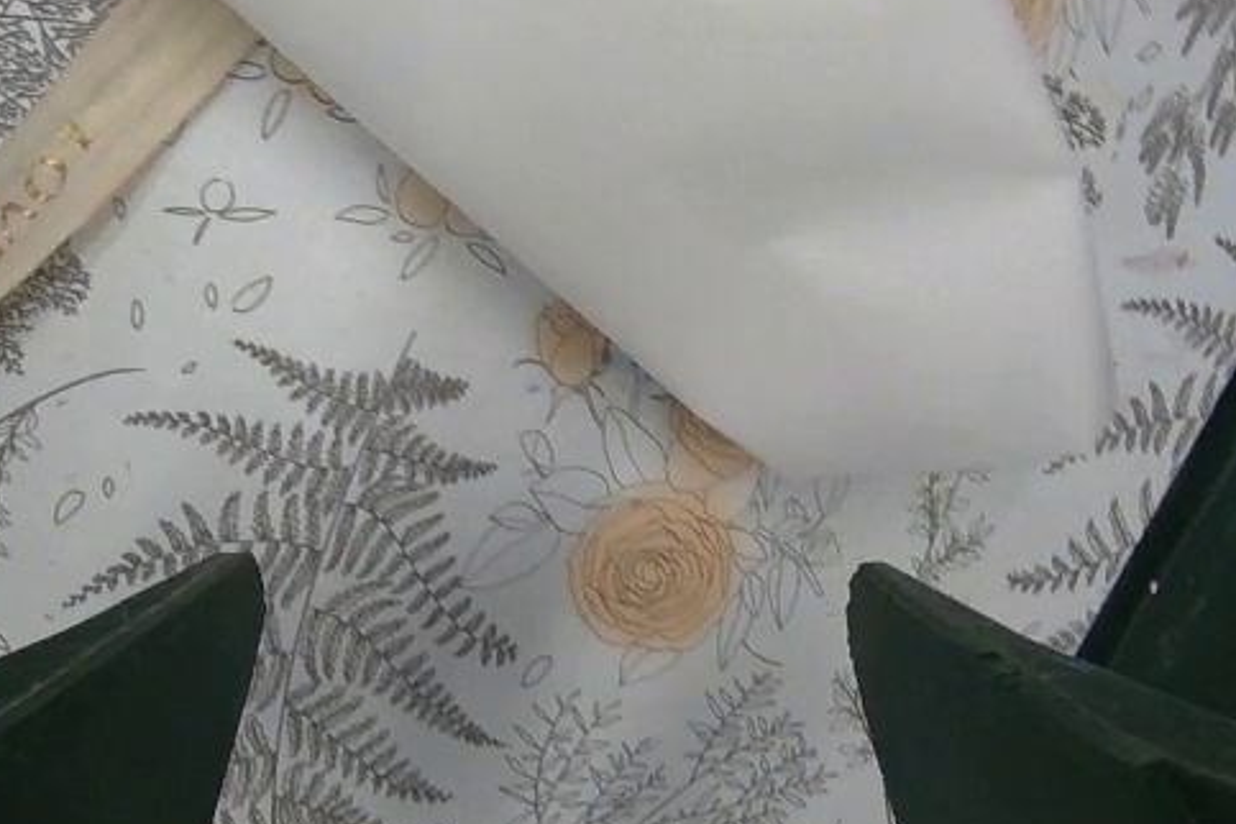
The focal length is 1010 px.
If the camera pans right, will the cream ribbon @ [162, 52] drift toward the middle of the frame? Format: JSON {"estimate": "no"}
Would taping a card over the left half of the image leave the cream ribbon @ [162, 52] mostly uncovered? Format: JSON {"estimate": "no"}
